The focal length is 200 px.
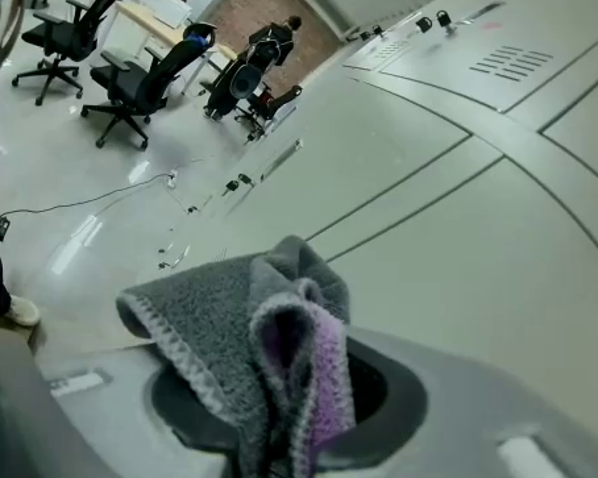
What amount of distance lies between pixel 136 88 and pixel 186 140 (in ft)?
2.96

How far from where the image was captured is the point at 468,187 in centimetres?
9.4

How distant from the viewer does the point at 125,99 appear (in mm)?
949

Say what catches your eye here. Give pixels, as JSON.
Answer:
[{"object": "cloth", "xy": [254, 364]}]

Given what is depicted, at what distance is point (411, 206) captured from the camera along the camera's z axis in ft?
0.39

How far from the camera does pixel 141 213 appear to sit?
1183 mm

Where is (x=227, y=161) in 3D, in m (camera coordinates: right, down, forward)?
(-0.867, -0.929, 2.199)

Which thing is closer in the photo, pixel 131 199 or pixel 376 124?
pixel 376 124

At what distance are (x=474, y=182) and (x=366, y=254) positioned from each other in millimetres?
80

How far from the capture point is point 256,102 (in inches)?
119.48

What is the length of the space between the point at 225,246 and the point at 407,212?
0.931ft

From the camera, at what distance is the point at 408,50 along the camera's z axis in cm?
22.4

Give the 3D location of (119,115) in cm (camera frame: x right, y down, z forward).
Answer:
(-146.5, -97.4, 108.7)

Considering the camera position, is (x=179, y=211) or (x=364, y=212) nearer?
(x=364, y=212)

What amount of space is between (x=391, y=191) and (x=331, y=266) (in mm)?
71

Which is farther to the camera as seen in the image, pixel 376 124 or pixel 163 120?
pixel 163 120

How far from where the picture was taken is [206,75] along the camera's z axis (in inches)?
108.64

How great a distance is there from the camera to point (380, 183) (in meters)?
0.15
